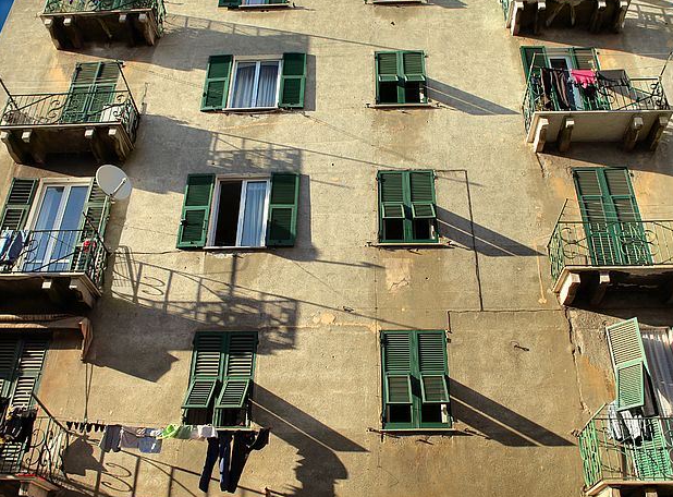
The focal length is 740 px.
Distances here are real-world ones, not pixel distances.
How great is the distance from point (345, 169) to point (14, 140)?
284 inches

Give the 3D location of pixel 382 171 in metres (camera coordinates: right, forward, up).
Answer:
(0.99, 15.79, 1.64)

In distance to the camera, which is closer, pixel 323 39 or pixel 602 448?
pixel 602 448

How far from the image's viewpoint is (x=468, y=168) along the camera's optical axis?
15.8 metres

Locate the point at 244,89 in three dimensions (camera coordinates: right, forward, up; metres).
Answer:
(-2.21, 17.74, 3.81)

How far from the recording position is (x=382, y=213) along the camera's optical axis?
596 inches

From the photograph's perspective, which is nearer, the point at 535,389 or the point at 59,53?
the point at 535,389

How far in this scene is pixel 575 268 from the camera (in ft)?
43.2

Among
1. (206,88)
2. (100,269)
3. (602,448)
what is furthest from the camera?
(206,88)

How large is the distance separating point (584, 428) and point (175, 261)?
826cm

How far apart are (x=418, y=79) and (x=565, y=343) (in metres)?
7.23

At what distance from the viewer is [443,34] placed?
1834 centimetres

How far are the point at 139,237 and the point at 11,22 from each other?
8502 millimetres

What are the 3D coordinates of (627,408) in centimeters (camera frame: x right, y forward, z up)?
(472, 1194, -259)

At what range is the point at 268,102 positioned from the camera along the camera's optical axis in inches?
685

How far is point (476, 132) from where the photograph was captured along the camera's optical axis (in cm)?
1640

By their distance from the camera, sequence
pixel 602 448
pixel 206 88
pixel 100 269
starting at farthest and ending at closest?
pixel 206 88 → pixel 100 269 → pixel 602 448

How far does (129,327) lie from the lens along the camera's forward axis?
14.0 metres

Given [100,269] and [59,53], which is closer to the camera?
[100,269]

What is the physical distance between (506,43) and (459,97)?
2.27 m

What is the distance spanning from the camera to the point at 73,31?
60.0 ft

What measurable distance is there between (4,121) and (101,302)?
5.18 meters

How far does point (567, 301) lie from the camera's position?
13.6 m
